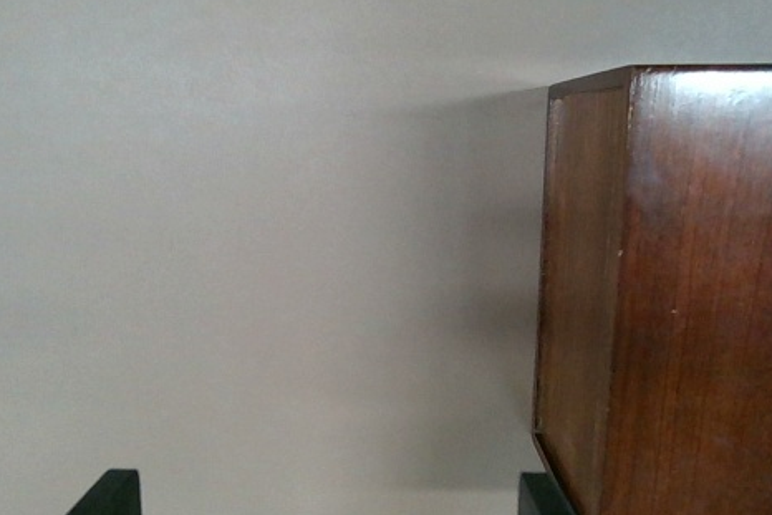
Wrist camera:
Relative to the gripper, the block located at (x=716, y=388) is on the right.
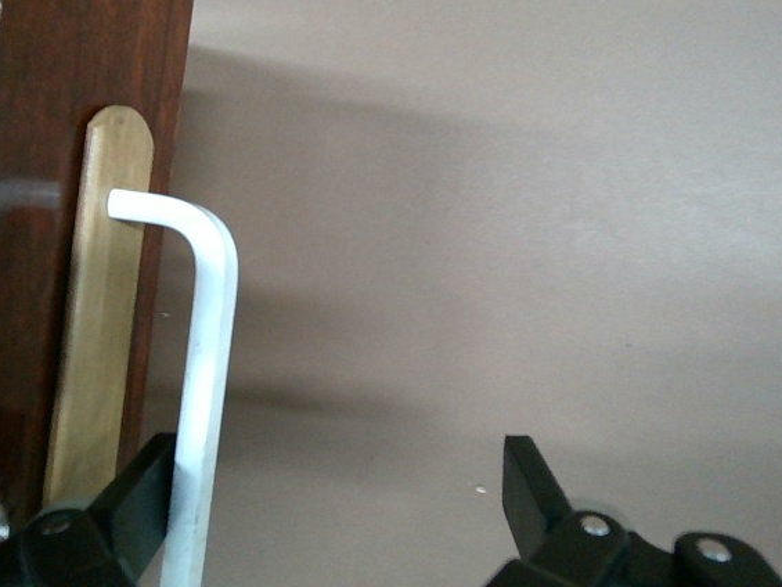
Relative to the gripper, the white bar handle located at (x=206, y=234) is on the left.
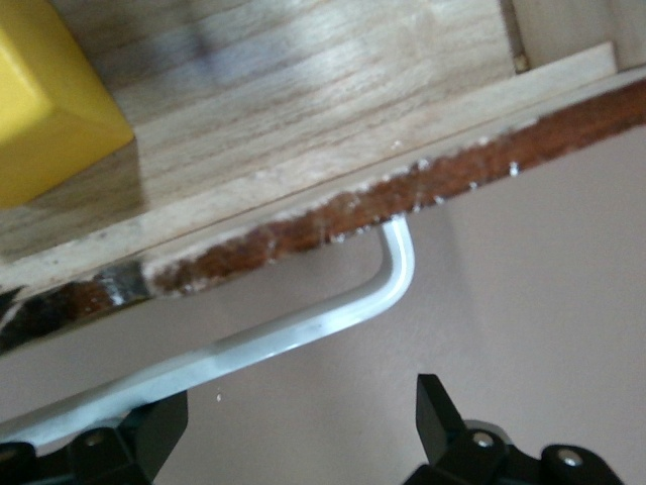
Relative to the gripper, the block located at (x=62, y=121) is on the left.
